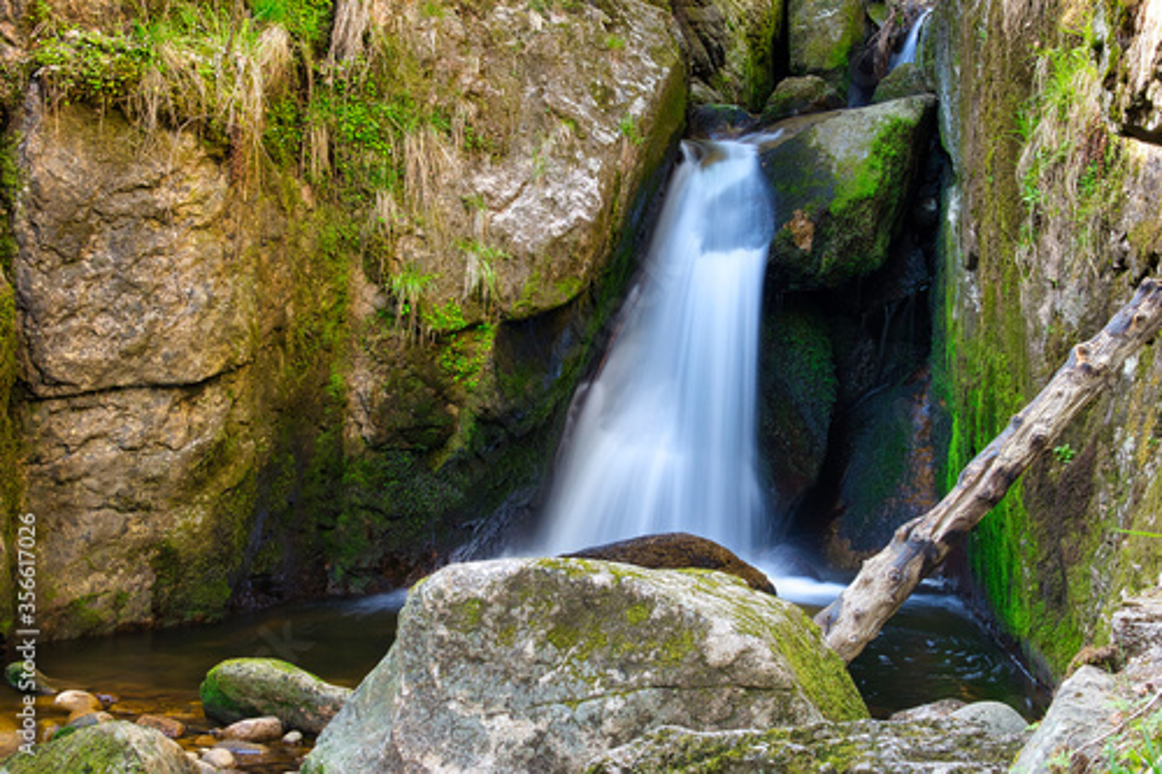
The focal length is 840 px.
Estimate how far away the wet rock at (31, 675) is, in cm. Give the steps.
Edge pixels: (5, 679), (58, 687)
Physical span: about 24.4 cm
Span in the image = sqrt((58 - 5)^2 + (687 - 679)^2) = 54 px
Depth = focal length * physical span / span in the image = 840 * 24.4 / 54 = 379.6 cm
